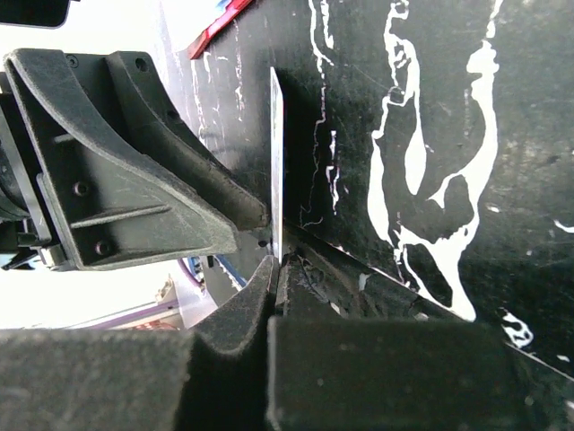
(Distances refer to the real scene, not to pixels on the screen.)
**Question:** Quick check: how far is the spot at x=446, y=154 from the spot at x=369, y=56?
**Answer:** approximately 0.035 meters

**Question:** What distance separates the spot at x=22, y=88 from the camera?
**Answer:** approximately 0.168 meters

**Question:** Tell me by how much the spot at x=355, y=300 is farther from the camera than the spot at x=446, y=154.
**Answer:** approximately 0.047 meters

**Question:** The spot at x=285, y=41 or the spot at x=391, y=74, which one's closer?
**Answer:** the spot at x=391, y=74

